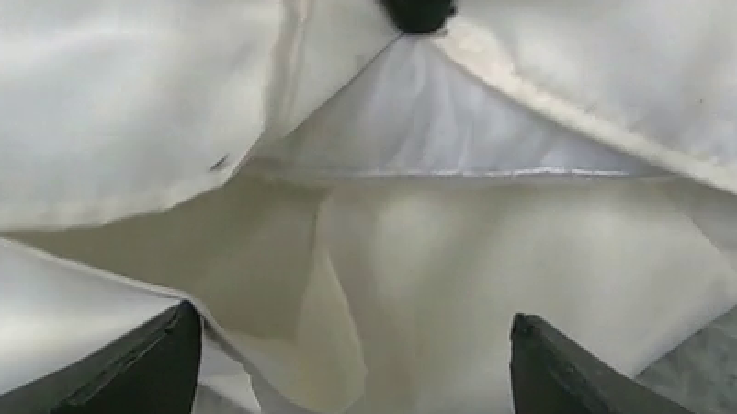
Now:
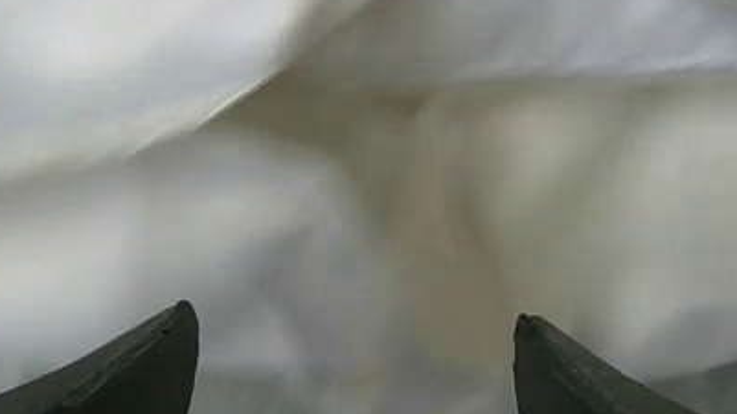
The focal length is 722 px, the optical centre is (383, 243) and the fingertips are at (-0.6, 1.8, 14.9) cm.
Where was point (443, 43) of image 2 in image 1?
[351, 150]
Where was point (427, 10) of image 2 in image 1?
[339, 126]
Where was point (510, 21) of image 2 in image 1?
[403, 135]
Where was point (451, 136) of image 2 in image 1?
[344, 224]
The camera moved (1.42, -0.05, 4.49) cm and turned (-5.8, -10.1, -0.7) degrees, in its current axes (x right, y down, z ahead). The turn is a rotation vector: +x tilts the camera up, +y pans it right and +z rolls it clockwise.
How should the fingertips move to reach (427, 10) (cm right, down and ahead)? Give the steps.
Match in image 1: (339, 126)
Lens distortion: small
With the camera's turn undone = (339, 126) rotated by (5.8, 10.1, 0.7) degrees = (469, 49)
Disparity in x = 469 - 427 = 42 px
Pixels from centre = 469 - 383 = 86 px
Depth = (focal length * move right - pixels from centre * move ahead) / disparity = (722 * 1.42 - 86 * 4.49) / 42 = (1025.24 - 386.14) / 42 = 639.1 / 42 = 15.2 cm
Right of the camera = (x - centre x) * depth / focal length = (427 - 383) * 15.2 / 722 = 0.9 cm
Down from the camera = (y - centre y) * depth / focal length = (10 - 243) * 15.2 / 722 = -4.9 cm
Offset = (right, down, depth) - fingertips = (0.9, -4.9, 15.2) - (-0.6, 1.8, 14.9) = (1.5, -6.7, 0.3) cm
Would the fingertips close on that exact spot? no
